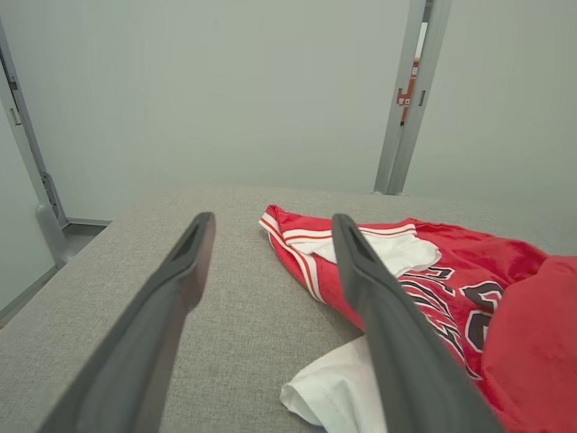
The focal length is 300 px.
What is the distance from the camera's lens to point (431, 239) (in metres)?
0.359

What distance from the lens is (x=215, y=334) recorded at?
9.47 inches

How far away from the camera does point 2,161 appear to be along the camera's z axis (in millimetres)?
524

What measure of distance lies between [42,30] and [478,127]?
107.6 cm

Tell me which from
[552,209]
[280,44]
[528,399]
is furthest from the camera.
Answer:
[280,44]

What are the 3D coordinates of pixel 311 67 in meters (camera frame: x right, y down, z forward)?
(0.053, -0.343, 0.665)

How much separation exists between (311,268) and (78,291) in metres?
0.235

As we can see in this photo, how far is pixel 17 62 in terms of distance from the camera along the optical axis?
2.147ft

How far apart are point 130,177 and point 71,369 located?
705 millimetres

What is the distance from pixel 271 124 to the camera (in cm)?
73.0

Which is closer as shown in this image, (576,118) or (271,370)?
(271,370)

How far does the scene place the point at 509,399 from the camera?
185 mm

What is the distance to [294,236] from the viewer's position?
1.072 ft

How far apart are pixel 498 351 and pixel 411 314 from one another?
187 mm

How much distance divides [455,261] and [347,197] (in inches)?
7.61

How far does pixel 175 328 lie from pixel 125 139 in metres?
0.834

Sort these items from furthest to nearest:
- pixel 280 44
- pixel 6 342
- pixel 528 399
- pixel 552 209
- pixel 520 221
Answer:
pixel 280 44, pixel 552 209, pixel 520 221, pixel 6 342, pixel 528 399

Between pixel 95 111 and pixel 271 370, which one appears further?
pixel 95 111

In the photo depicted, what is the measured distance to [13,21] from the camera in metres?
0.608

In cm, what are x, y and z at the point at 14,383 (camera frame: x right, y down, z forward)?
(-20.4, 12.6, 19.7)

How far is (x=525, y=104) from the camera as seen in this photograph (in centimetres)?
69.0

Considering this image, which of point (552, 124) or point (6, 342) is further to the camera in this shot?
point (552, 124)

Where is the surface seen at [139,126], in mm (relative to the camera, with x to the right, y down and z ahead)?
(-393, -239, 737)
